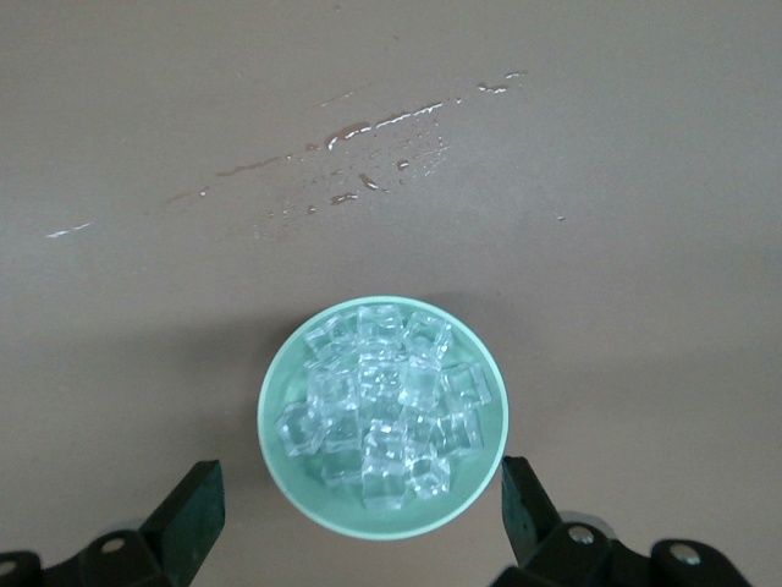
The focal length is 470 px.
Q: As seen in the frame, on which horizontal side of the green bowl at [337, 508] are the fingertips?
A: right
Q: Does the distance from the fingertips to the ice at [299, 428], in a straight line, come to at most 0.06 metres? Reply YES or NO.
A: NO
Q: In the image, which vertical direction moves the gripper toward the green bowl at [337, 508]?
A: down
